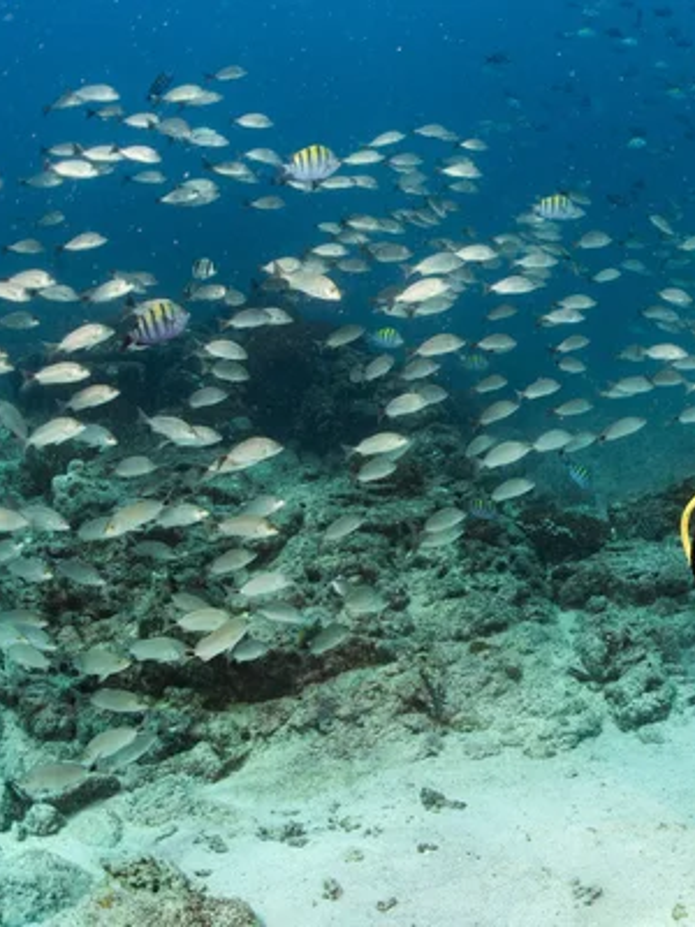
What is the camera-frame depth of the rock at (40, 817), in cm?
516.8
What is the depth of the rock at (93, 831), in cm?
521.1
